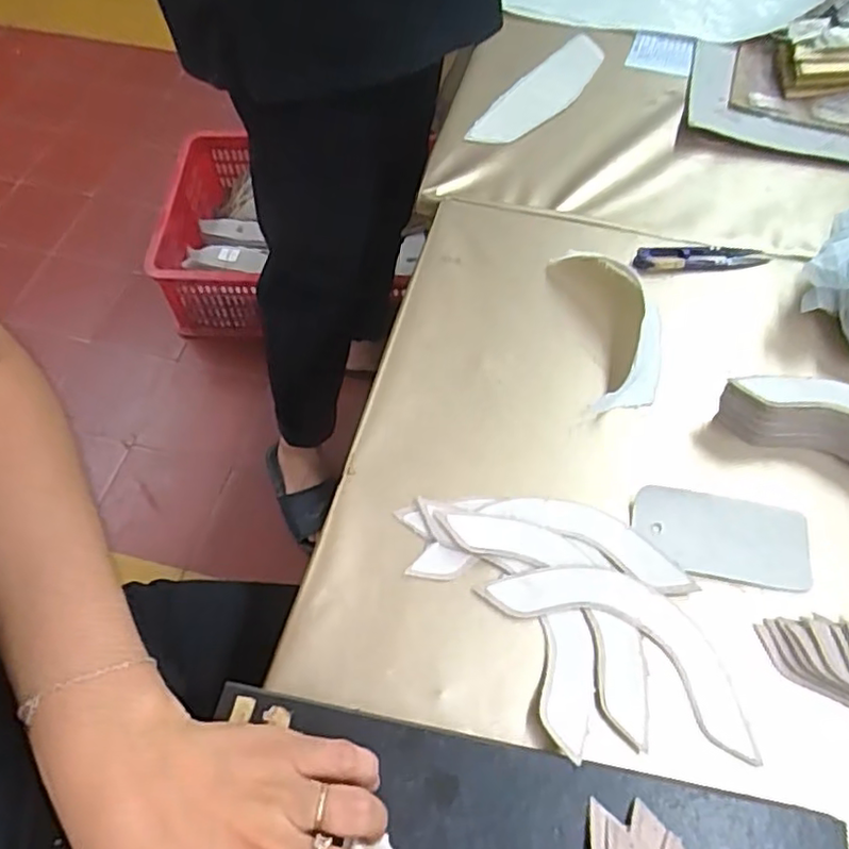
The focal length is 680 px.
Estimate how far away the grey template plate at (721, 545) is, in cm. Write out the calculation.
Edges: (630, 520), (809, 555)
Real size ≈ 11.0 cm
Apparent size = √((809 - 630)² + (555 - 520)²) = 182 px
Depth = focal length · real size / apparent size = 680 · 11.0 / 182 = 41.1 cm
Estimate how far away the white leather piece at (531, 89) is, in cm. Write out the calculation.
Edges: (468, 141), (596, 43)
Real size ≈ 15.4 cm
Apparent size = √((596 - 468)² + (141 - 43)²) = 161 px
Depth = focal length · real size / apparent size = 680 · 15.4 / 161 = 65.0 cm
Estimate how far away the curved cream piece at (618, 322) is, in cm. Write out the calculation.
Edges: (589, 253), (636, 409)
Real size ≈ 11.5 cm
Apparent size = √((636 - 589)² + (409 - 253)²) = 163 px
Depth = focal length · real size / apparent size = 680 · 11.5 / 163 = 48.0 cm
